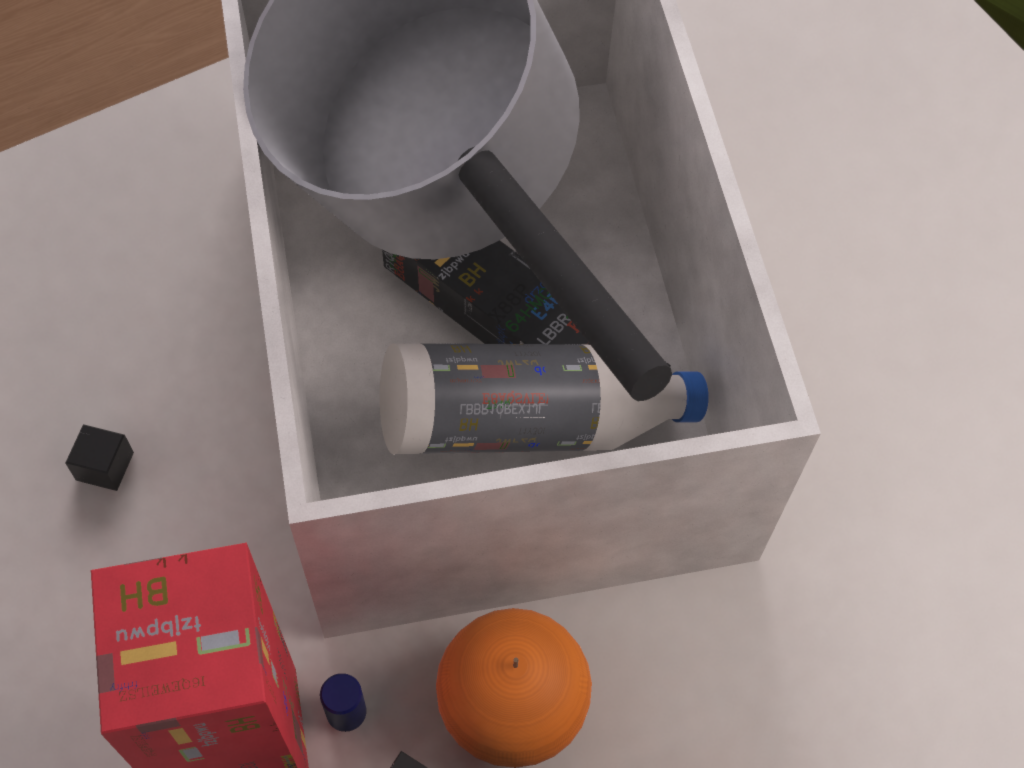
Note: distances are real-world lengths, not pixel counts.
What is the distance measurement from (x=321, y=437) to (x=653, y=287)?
23.9cm

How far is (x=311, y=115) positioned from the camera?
840 millimetres

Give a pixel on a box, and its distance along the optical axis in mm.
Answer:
(194, 664), 595 mm

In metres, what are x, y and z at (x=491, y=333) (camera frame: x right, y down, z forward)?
(-0.013, -0.032, 0.873)

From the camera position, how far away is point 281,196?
944mm

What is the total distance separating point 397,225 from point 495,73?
0.131 meters

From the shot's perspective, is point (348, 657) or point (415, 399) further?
point (348, 657)

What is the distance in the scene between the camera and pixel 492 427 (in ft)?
2.467

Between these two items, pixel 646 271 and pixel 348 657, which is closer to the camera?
pixel 348 657

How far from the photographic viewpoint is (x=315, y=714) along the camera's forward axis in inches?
30.69

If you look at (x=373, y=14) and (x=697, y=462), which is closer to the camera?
(x=697, y=462)

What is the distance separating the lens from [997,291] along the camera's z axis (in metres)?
0.924

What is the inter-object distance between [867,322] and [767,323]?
0.226 meters

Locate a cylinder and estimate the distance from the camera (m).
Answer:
[343, 702], 0.745 m

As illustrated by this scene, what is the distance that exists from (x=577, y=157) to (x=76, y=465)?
1.289ft

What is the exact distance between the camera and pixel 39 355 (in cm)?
88.5

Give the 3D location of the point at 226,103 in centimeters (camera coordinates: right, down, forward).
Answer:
(-20.2, -19.9, 98.5)

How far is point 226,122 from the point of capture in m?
0.977

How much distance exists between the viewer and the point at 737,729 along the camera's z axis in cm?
78.1
